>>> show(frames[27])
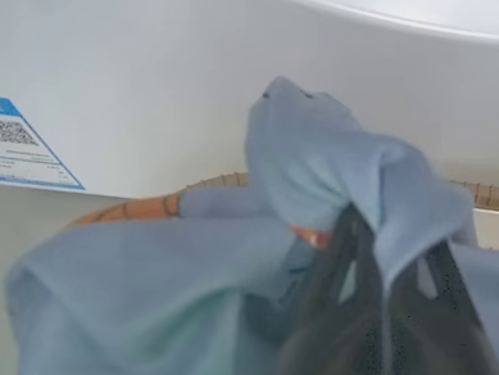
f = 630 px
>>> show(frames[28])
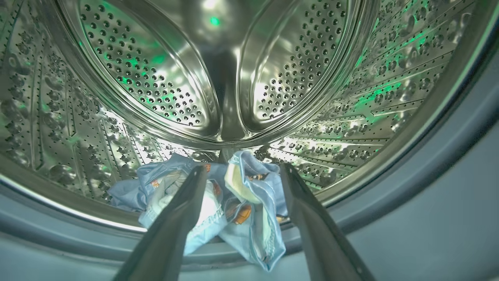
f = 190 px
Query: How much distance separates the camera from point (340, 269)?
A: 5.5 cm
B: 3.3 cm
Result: A
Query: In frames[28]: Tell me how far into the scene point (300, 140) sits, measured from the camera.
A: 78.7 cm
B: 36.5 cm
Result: B
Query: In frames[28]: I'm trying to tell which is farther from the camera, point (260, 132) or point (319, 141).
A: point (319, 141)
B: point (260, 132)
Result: B
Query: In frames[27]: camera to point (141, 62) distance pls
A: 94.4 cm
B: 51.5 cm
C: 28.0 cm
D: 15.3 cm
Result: C
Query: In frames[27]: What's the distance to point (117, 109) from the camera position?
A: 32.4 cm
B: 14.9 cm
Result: A
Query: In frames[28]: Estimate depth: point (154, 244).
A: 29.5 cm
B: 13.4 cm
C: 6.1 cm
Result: C
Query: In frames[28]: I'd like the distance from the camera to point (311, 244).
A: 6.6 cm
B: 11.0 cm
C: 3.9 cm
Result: A
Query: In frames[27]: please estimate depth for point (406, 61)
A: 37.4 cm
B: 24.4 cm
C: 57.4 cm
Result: B
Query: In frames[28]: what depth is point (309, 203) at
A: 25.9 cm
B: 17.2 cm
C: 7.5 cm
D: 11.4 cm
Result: C
